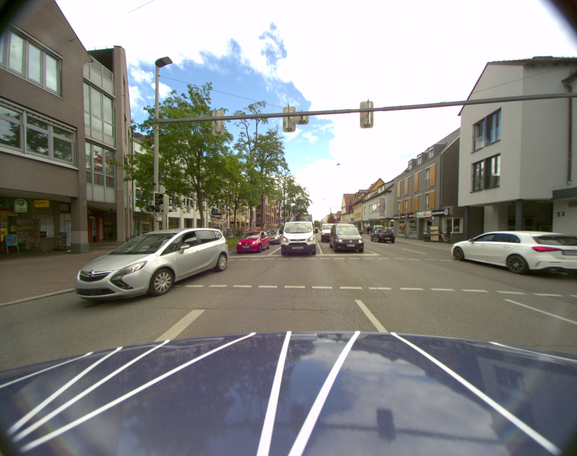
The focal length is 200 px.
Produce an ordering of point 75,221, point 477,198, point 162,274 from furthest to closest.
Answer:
point 477,198, point 75,221, point 162,274

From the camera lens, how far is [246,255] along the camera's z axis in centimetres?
1333

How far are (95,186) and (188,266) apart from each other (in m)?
12.8

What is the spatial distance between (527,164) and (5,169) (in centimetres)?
2763

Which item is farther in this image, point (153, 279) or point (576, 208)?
point (576, 208)

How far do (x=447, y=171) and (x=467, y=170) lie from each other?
3.46 metres

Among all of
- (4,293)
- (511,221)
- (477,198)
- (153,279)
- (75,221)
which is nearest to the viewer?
(153,279)

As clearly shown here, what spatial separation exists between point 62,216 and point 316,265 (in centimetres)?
1739

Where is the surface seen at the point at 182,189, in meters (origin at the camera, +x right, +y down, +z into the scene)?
(-6.99, -2.67, 13.24)

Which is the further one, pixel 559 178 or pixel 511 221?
pixel 511 221

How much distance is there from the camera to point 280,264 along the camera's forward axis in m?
9.44

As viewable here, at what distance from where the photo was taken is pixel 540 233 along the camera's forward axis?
55.1 ft

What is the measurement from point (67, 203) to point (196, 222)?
1871 centimetres

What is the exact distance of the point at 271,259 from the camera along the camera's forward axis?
11.0m

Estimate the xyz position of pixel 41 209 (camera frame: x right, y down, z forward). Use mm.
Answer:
(-15328, -1267, 12490)

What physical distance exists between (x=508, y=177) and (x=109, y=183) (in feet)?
88.6

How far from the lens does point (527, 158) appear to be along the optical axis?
41.4 ft

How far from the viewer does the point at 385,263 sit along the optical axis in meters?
9.64

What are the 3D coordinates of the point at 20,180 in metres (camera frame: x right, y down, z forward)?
(-12.47, -2.32, 9.38)

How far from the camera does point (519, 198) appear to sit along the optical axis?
502 inches

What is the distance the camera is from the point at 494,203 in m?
14.5

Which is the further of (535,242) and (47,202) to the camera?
(47,202)

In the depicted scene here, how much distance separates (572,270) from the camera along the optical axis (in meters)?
5.23
